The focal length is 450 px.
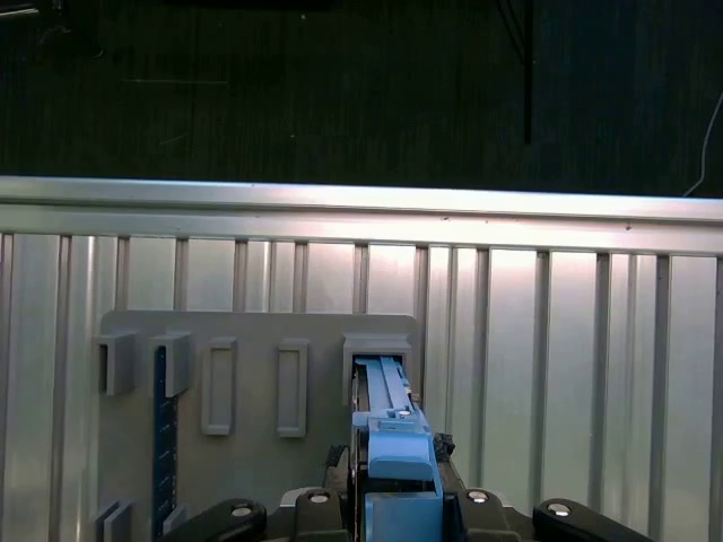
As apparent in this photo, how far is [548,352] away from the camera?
0.293 meters

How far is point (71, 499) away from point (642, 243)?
1.357 ft

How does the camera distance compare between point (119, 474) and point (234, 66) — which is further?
point (234, 66)

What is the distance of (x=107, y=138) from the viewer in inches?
43.43

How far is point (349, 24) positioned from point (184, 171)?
546 millimetres

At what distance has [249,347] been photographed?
283mm

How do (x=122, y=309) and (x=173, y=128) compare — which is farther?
(x=173, y=128)

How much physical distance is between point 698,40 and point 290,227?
4.470 ft

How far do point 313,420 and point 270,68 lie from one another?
103.4cm

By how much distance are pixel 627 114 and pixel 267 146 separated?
0.905 metres

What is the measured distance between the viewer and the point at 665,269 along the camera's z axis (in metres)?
0.295

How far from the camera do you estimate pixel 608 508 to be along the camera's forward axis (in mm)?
292

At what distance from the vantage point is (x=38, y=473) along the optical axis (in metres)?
0.293

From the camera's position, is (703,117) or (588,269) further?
(703,117)

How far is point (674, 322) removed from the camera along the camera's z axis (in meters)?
0.293

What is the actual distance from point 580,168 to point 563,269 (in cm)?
94.8

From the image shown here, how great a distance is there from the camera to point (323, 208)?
0.964 feet

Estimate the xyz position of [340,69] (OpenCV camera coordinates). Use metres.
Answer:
(-0.048, -0.512, 1.098)

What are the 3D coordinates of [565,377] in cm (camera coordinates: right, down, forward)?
(13.5, 6.6, 29.3)

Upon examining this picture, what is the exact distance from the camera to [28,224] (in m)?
0.295

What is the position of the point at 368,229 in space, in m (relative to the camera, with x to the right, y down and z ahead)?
(0.006, -0.031, 0.294)
